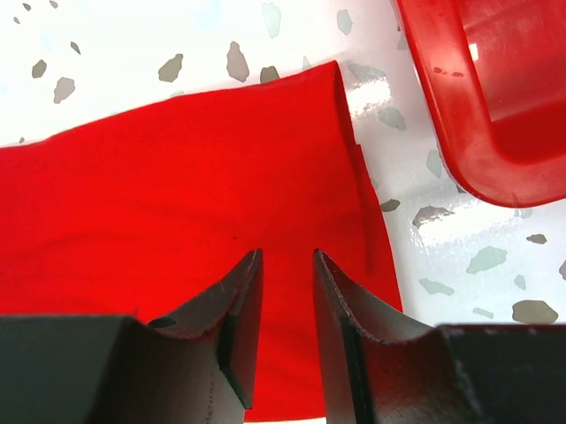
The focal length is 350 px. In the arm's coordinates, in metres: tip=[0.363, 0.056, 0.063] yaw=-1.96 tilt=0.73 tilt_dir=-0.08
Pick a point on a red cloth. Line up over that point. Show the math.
Red cloth: pixel (128, 211)
Where the gripper would land: (308, 235)
Gap right in the image ≈ -0.116 m
Gap up in the image ≈ 0.009 m
Image right, in the arm's axes = (cos(yaw), sin(yaw)) = (cos(-1.96), sin(-1.96)) = (-0.379, -0.925)
Image up, in the arm's axes = (-sin(yaw), cos(yaw)) = (0.925, -0.379)
Move = gap right · image right + gap up · image up = -0.116 · (-0.379, -0.925) + 0.009 · (0.925, -0.379) = (0.052, 0.104) m
New position = tip + move = (0.363, 0.056) + (0.052, 0.104) = (0.415, 0.160) m
Distance to move = √(0.052² + 0.104²) = 0.116 m
Already lined up (within 0.02 m)? 0.116 ≥ 0.02, so no
